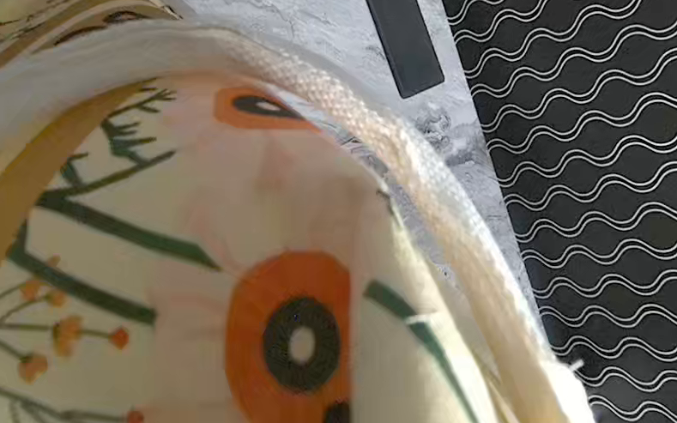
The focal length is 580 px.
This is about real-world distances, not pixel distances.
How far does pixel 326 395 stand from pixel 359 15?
0.613m

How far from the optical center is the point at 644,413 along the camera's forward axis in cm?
80.4

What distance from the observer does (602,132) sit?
73.5 centimetres

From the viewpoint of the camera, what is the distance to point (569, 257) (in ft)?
2.696

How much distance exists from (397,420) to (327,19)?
0.592 meters

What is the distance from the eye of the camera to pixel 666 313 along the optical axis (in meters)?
0.743

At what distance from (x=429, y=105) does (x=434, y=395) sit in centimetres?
68.1

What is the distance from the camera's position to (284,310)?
114 millimetres

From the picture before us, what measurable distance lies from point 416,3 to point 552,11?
187mm

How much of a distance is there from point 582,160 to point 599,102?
7.9 centimetres

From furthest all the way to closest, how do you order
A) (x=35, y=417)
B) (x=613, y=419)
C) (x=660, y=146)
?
(x=613, y=419) → (x=660, y=146) → (x=35, y=417)

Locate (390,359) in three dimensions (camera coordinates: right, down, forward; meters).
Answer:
(0.008, 0.019, 0.086)

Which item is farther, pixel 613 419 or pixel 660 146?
pixel 613 419

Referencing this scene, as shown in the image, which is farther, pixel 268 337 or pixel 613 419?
pixel 613 419

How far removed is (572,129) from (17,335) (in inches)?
30.02

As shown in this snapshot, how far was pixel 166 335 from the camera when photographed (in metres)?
0.117

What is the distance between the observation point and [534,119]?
0.801 m

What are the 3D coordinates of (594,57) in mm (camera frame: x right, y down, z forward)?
(337, -191, 716)

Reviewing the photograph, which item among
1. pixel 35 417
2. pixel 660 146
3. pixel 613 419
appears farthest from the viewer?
pixel 613 419

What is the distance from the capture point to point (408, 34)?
0.711 meters

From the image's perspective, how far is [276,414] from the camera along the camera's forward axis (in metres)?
0.112

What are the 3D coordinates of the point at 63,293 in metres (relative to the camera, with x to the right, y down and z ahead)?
(-0.052, 0.013, 0.117)
